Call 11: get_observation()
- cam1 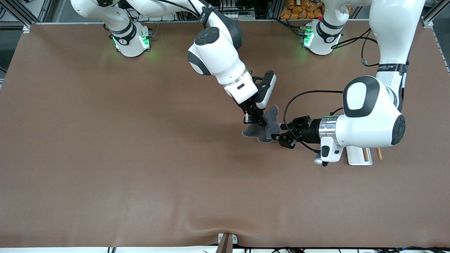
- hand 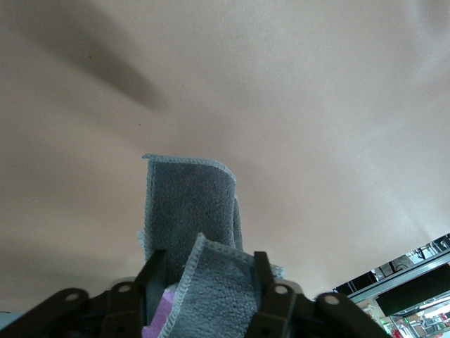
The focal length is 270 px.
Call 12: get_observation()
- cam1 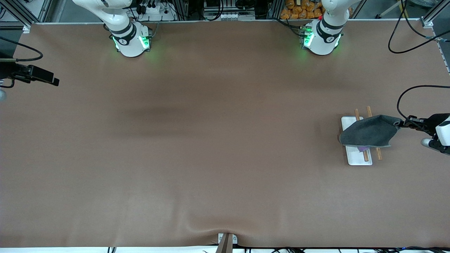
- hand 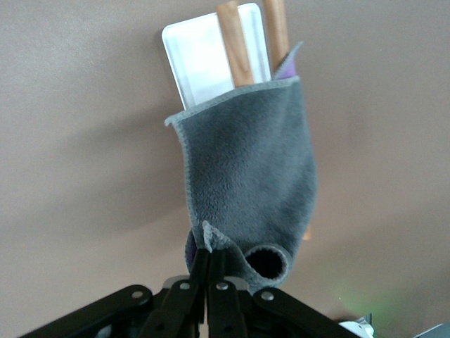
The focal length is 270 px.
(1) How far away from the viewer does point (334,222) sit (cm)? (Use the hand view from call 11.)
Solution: 79.8cm.
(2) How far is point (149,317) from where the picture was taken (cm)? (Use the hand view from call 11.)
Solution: 12.7cm.
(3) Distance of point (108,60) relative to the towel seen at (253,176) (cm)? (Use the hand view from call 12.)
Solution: 19.2cm.
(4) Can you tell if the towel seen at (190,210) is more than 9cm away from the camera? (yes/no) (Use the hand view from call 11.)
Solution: Yes.
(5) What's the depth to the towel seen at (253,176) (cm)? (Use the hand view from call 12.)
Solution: 19.4cm.
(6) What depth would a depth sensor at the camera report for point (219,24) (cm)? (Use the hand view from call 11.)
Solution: 32.8cm.
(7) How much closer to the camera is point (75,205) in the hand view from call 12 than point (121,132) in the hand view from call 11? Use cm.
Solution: 8.4cm.
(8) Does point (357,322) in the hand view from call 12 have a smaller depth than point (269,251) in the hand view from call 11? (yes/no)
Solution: Yes.
